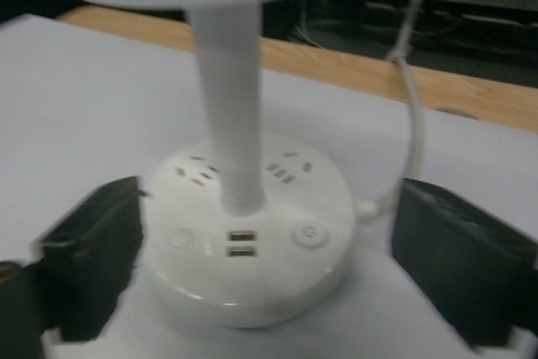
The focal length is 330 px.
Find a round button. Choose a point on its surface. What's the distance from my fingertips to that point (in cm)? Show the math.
Where the fingertips would meet: at (259, 198), depth ≈ 11.2 cm
Round button: at (310, 235), depth ≈ 15.4 cm
Forward = object depth - fingertip depth = 15.4 - 11.2 = 4.2 cm
Right of the fingertips ≈ 2.7 cm
Down from the fingertips ≈ 2.0 cm
Distance = √(forward² + right² + down²) = √(4.2² + 2.7² + 2.0²) = 5.4 cm
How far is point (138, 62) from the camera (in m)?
0.346
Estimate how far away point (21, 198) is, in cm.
22.7
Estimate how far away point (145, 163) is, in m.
0.240
